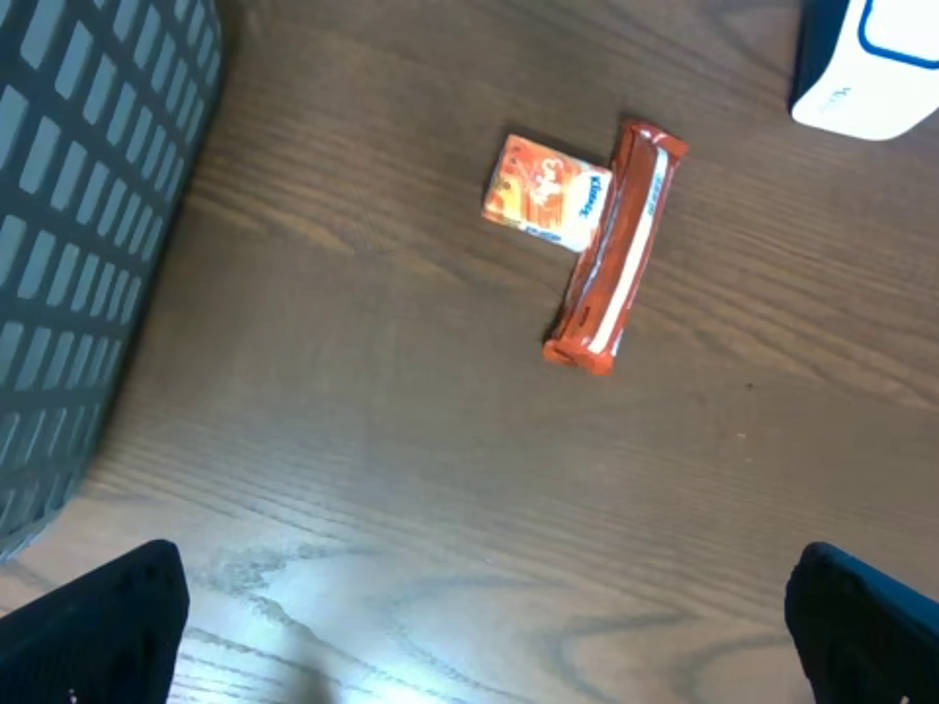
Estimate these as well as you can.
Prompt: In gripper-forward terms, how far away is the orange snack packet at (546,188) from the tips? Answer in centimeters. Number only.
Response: 35.0

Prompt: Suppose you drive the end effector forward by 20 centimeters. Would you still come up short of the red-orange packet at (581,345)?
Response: yes

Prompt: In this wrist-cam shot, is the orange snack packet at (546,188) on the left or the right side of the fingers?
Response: right

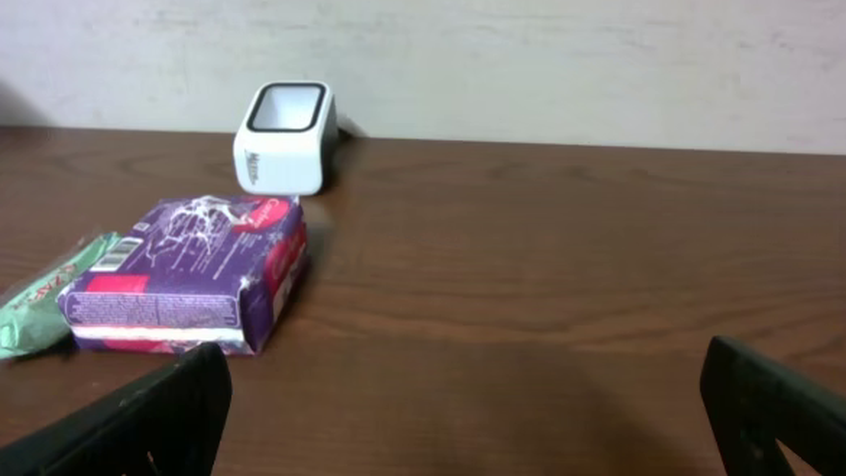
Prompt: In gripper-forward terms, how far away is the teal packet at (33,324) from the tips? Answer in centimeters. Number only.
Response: 15.5

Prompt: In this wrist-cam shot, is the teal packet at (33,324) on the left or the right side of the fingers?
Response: left

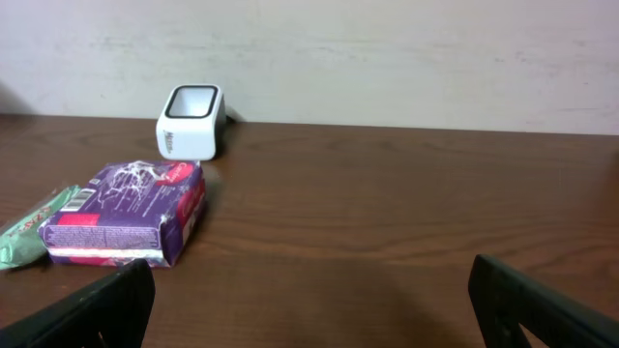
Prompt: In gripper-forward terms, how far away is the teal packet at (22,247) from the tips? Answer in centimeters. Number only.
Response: 15.4

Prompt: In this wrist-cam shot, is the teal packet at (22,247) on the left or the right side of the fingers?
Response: left

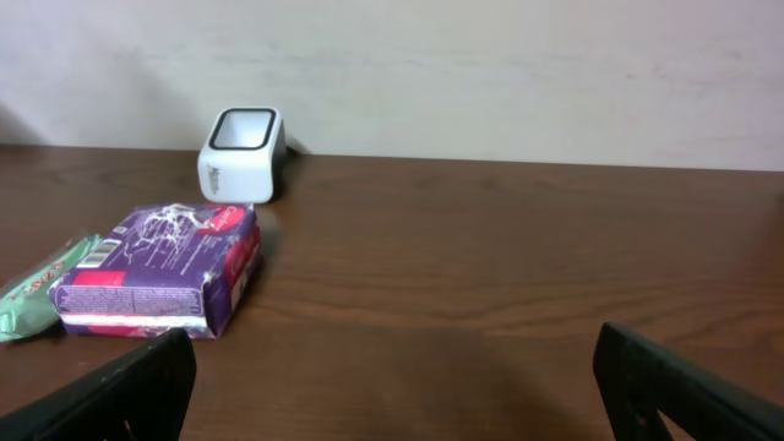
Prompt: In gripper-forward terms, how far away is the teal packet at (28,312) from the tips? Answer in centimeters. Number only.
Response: 15.5

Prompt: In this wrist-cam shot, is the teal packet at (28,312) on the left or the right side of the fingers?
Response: left

